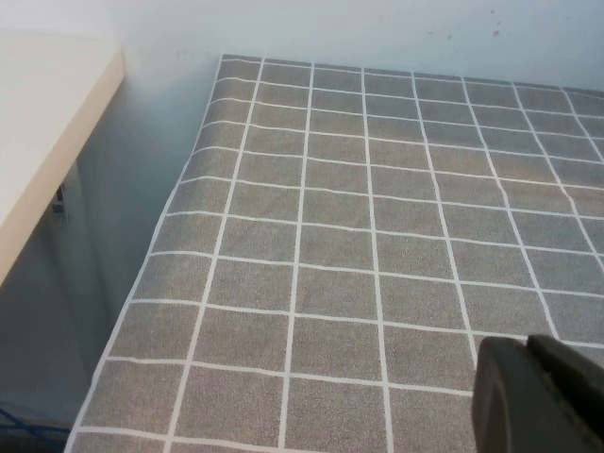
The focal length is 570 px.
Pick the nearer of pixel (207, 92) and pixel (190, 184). pixel (190, 184)
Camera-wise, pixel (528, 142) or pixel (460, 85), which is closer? pixel (528, 142)
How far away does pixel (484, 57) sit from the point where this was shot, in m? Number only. 0.588
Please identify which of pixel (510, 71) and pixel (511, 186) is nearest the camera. pixel (511, 186)
